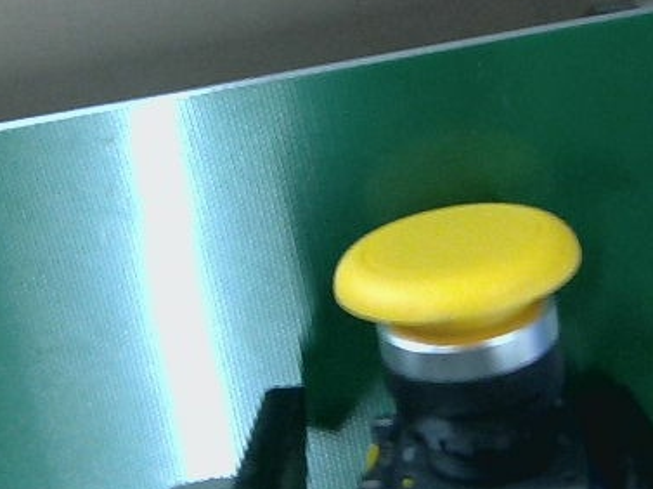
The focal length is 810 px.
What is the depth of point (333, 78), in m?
0.147
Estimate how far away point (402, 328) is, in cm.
12.6
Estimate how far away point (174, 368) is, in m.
0.160
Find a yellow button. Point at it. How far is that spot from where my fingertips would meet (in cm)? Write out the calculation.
Where the fingertips would meet: pixel (443, 429), depth ≈ 16.0 cm
Yellow button: pixel (452, 273), depth ≈ 12.1 cm
Ahead = object depth - fingertip depth = 12.1 - 16.0 = -3.9 cm
Right of the fingertips ≈ -0.1 cm
Down from the fingertips ≈ -3.7 cm
Total distance = sqrt(ahead^2 + right^2 + down^2) = sqrt((-3.9)^2 + (-0.1)^2 + (-3.7)^2) = 5.4 cm
